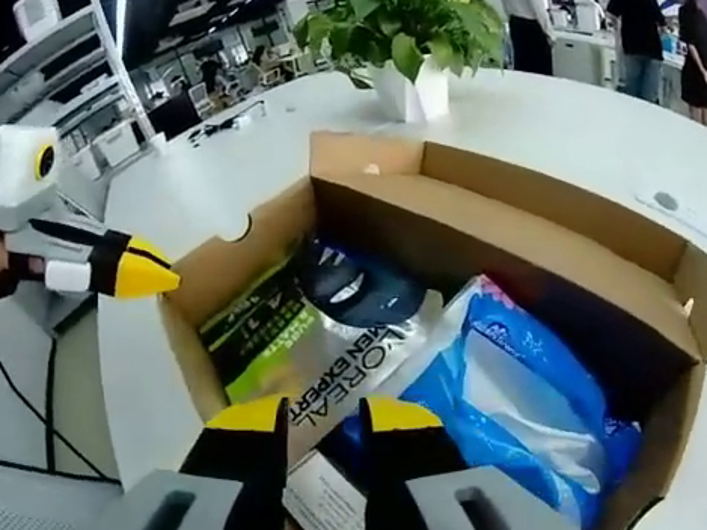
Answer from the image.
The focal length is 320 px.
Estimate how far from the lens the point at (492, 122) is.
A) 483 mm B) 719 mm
A) 483 mm
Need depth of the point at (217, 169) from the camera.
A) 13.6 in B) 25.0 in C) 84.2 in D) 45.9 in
B) 25.0 in
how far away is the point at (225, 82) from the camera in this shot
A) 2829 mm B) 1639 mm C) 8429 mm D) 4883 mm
D) 4883 mm
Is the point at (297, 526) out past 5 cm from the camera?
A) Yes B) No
A) Yes
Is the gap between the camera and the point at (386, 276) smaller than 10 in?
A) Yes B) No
A) Yes
